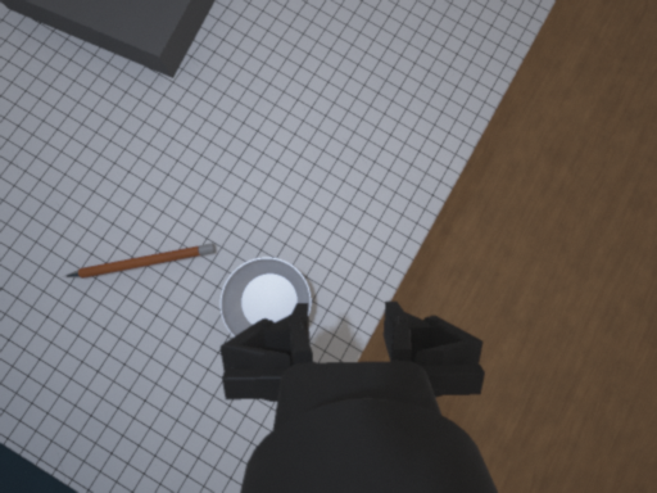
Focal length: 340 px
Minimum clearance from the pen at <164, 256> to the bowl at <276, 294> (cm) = 3.6 centimeters
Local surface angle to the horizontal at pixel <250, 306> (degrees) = 0°
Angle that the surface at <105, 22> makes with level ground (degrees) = 0°
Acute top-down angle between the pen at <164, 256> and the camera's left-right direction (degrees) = 11°
